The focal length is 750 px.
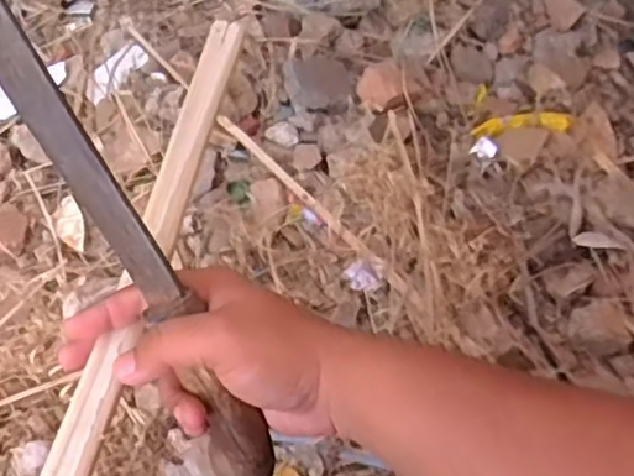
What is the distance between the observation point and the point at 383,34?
115.8cm

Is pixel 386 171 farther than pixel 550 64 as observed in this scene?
No

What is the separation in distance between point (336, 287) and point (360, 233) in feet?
0.23

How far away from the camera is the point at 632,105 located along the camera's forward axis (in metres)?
1.09

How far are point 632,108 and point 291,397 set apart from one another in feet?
2.88

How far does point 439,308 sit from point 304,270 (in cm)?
15.9

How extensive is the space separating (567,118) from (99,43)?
662 millimetres

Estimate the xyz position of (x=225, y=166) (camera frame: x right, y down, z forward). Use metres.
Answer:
(-0.121, -0.095, 0.986)

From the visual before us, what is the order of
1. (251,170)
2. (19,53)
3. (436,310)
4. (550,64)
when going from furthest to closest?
(550,64) → (251,170) → (436,310) → (19,53)

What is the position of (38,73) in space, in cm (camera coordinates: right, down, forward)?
(-13.4, -8.0, 34.8)

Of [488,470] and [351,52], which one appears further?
[351,52]

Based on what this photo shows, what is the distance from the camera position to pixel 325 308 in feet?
2.88

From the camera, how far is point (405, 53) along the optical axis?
44.41 inches

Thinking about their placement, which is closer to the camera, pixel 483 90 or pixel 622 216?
pixel 622 216

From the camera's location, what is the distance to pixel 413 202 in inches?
35.44

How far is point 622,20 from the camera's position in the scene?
1.16 m

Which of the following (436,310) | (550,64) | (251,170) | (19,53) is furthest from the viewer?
(550,64)

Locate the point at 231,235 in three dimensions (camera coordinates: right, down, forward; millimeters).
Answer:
(-105, -3, 921)

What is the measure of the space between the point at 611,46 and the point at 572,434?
0.93m

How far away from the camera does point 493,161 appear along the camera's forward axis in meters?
1.01

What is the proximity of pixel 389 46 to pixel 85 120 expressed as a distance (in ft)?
1.51

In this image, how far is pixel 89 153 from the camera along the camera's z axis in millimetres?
361

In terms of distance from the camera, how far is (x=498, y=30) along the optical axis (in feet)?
3.70
